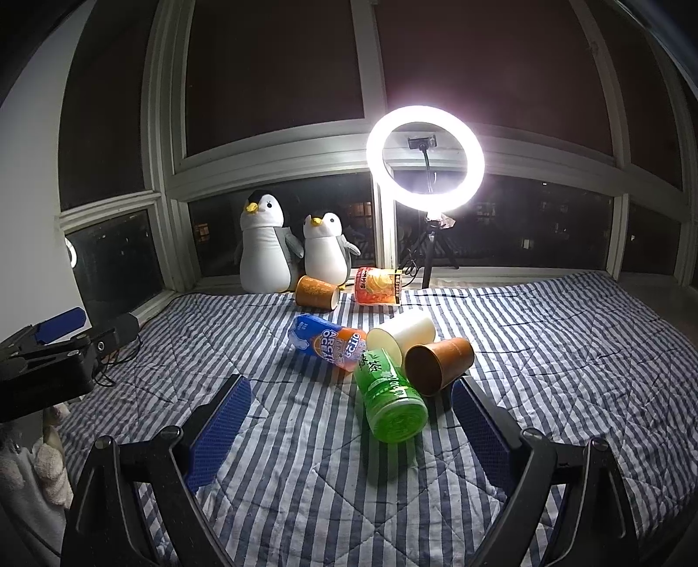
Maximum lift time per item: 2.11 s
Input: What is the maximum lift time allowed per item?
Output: 2.11 s
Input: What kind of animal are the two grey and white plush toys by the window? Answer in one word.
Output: Penguin
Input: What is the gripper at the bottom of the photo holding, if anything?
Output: Nothing, it is open
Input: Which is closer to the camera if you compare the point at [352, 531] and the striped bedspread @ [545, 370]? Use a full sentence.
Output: Between the point at [352, 531] and the striped bedspread @ [545, 370], the one closer to the camera is the point at [352, 531].
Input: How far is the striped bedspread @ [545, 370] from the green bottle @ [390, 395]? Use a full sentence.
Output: Measured point to point, the striped bedspread @ [545, 370] and the green bottle @ [390, 395] are 0.283 metres apart.
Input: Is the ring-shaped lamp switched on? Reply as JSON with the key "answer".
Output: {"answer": "yes"}
